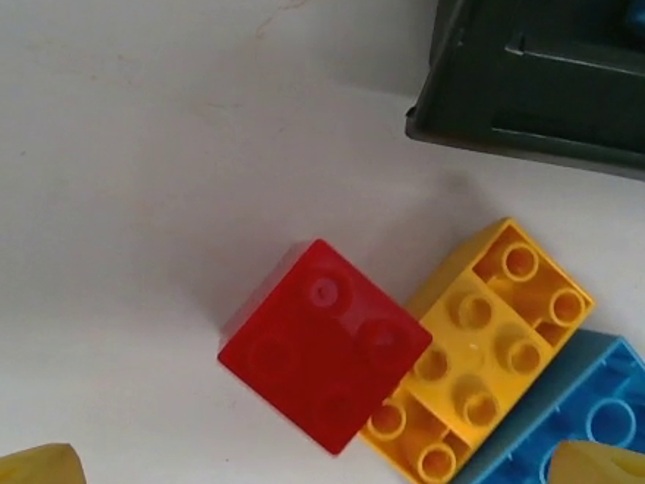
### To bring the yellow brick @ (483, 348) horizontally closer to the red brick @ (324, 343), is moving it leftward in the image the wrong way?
no

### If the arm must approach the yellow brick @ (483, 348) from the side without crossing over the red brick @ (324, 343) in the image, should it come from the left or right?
right

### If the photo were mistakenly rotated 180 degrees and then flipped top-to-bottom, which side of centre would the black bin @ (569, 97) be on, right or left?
left

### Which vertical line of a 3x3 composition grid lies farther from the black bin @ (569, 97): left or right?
left

